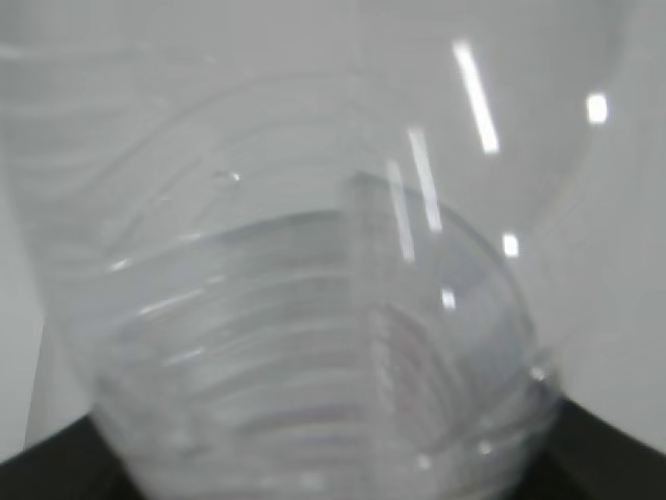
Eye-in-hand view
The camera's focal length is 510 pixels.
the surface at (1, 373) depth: 364 mm
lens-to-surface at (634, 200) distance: 332 mm
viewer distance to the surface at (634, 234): 326 mm
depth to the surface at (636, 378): 302 mm
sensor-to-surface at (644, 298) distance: 313 mm
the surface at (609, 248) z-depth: 326 mm
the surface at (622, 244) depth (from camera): 327 mm
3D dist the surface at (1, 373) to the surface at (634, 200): 446 mm
